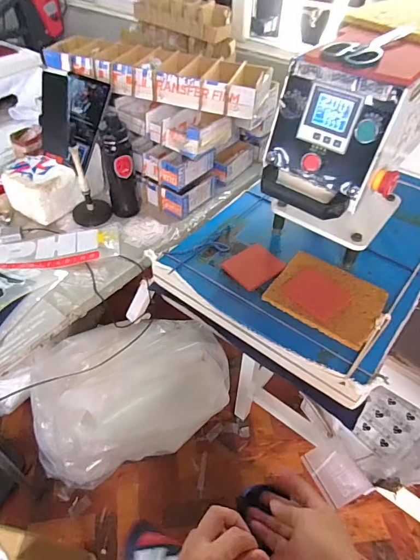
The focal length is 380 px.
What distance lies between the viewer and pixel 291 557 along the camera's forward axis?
1.414 feet

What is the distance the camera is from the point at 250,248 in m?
0.750

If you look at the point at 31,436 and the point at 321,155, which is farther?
the point at 31,436

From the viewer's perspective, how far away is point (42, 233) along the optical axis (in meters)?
1.085

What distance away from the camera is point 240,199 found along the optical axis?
0.873 m

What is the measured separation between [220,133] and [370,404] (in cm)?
94.0

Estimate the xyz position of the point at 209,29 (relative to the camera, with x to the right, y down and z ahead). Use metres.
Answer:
(-0.001, -0.746, 1.137)

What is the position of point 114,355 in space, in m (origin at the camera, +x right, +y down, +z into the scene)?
(-0.314, 0.248, 1.250)

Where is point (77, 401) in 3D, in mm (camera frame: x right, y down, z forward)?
(-405, 371, 1170)

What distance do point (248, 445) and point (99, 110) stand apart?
49.45 inches

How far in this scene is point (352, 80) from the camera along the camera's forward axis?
0.483 meters

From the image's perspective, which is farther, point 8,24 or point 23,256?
point 8,24

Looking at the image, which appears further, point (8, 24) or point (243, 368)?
point (8, 24)

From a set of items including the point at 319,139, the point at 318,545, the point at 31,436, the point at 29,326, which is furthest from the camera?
the point at 31,436

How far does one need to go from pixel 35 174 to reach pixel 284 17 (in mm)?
1037

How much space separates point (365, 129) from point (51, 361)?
3.723 feet

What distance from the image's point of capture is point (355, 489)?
107.7 centimetres

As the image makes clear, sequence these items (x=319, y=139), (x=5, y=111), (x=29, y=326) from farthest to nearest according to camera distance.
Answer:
(x=5, y=111) > (x=29, y=326) > (x=319, y=139)

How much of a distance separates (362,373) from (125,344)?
34.22 inches

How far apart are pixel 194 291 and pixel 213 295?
0.035 metres

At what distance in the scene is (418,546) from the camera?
1219mm

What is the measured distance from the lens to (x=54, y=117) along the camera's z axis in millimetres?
920

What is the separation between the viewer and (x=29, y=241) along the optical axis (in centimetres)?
105.4
